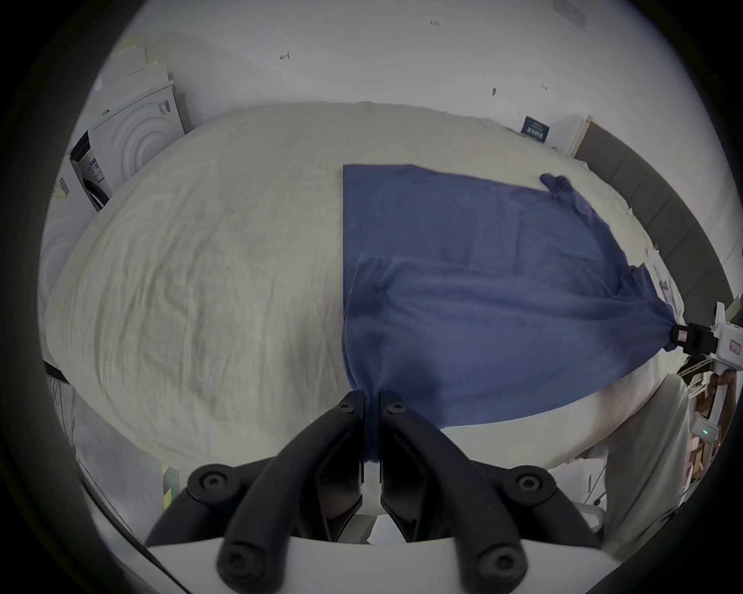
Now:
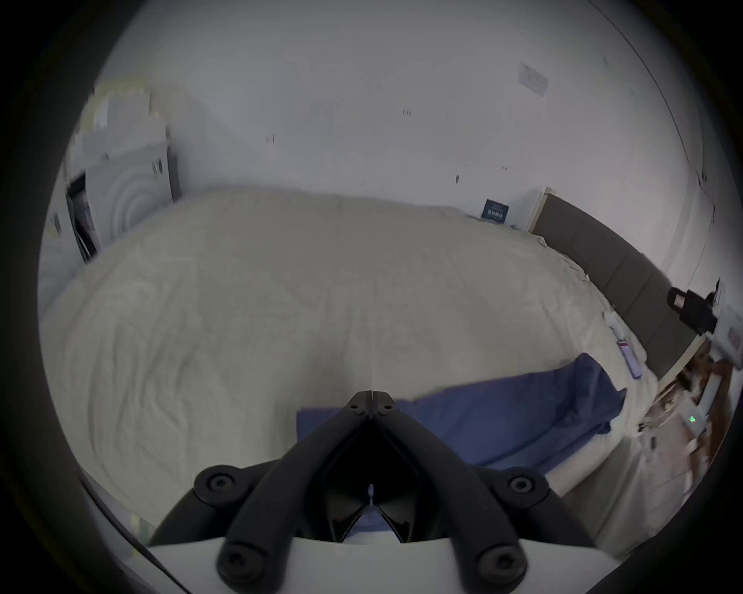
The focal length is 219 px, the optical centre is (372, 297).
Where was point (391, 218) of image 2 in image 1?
[427, 118]
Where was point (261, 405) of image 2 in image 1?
[292, 271]
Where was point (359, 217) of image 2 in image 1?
[393, 115]
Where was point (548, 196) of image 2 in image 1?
[590, 124]
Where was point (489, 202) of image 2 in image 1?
[529, 119]
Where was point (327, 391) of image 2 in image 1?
[377, 252]
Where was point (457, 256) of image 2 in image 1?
[503, 155]
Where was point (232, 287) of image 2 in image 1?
[258, 171]
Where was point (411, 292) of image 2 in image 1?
[460, 172]
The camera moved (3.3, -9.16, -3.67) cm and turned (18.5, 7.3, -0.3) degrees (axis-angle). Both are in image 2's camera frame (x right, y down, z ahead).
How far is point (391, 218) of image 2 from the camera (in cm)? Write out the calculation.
Match in image 1: (427, 118)
Lens distortion: too large to triangulate
Depth: about 76.1 cm
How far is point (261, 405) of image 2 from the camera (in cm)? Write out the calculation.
Match in image 1: (292, 271)
Lens distortion: too large to triangulate
Depth: about 22.1 cm
